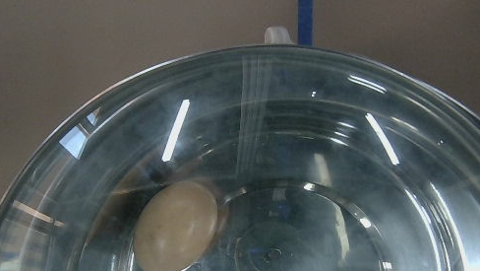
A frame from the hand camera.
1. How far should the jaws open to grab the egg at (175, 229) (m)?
The true width of the egg at (175, 229) is 0.06 m.
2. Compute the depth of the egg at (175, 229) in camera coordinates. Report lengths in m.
Seen from the camera, the egg at (175, 229) lies at a depth of 0.26 m.
